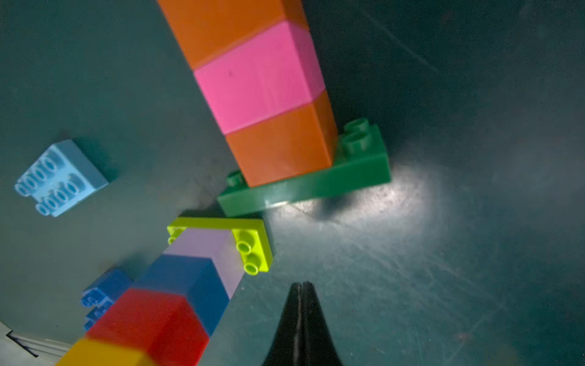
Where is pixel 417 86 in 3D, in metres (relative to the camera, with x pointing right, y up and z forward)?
(0.047, 0.034, 0.079)

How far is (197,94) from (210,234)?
0.231 feet

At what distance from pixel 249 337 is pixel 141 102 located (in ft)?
0.678

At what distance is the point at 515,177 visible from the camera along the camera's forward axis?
85mm

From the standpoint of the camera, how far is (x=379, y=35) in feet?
0.245

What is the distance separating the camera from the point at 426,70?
0.076 m

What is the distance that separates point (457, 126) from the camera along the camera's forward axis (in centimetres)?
8.2

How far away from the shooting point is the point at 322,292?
0.146 metres

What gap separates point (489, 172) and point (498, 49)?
1.74 inches

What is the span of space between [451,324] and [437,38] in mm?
152

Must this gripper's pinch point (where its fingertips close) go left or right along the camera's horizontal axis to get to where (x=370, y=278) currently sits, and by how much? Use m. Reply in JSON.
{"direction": "right", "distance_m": 0.046}

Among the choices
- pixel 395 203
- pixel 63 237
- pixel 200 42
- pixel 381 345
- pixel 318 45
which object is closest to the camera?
pixel 200 42

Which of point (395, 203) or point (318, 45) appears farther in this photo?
point (395, 203)

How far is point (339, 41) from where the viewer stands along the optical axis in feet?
0.257

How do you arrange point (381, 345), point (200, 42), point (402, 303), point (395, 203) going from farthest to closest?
point (381, 345)
point (402, 303)
point (395, 203)
point (200, 42)

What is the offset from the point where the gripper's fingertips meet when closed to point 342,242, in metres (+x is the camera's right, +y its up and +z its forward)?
(0.027, 0.016, 0.026)

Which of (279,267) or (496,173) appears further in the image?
(279,267)

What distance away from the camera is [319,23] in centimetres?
7.7

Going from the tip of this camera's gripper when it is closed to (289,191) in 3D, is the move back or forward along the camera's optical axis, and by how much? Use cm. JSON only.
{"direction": "back", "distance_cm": 2.0}

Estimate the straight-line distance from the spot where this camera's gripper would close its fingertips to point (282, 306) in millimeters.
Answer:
83

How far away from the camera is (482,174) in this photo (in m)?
0.088

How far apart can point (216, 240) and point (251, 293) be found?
77mm

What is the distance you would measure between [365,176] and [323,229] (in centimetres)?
6.2

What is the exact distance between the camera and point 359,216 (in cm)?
11.1

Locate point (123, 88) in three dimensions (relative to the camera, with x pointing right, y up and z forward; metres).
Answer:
(-0.093, 0.045, 0.110)

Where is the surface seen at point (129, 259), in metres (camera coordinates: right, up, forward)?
(-0.153, -0.068, 0.187)

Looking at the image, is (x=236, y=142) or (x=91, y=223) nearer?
(x=236, y=142)
